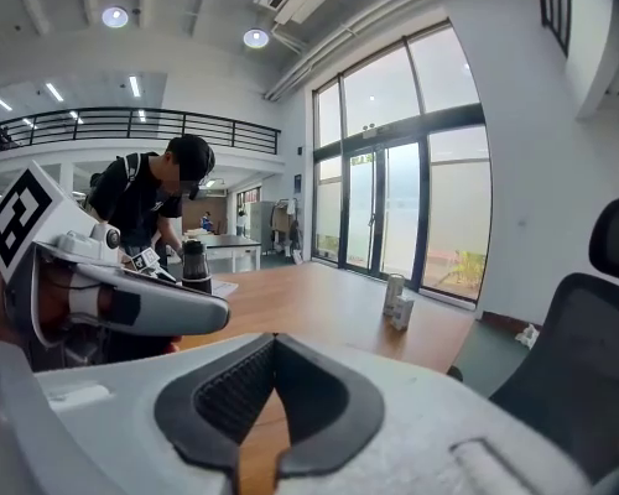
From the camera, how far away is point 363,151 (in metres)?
3.371

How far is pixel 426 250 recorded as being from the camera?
270.0 centimetres

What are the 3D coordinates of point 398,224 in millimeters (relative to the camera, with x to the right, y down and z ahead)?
(1493, -372, 3066)

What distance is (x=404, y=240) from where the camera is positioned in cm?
300.9

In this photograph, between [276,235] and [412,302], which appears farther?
[276,235]

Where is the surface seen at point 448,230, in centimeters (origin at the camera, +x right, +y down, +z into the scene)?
(200.0, -21.8, 243.6)

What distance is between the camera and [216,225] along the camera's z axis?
23.475ft

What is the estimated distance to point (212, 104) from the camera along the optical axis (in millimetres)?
3574

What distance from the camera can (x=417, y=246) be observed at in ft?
9.166

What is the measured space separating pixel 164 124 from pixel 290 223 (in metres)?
3.840

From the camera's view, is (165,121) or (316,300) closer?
(316,300)

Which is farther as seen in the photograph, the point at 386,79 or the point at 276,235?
the point at 276,235

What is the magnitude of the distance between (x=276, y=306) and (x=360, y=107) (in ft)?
13.644

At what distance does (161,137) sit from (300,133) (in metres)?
3.336

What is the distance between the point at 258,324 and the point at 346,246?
3.537 meters

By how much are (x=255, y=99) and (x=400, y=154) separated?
13.808 feet

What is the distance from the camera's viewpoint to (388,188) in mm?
3132

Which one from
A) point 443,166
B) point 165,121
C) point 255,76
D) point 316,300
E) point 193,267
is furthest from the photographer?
point 255,76

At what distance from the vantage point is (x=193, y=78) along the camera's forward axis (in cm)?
310.7

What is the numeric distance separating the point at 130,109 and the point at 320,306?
532.8cm

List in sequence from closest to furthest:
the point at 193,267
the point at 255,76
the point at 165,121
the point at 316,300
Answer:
the point at 193,267, the point at 316,300, the point at 165,121, the point at 255,76

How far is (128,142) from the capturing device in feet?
7.885

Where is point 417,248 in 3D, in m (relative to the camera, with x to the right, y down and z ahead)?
(1.690, 0.019, 2.795)
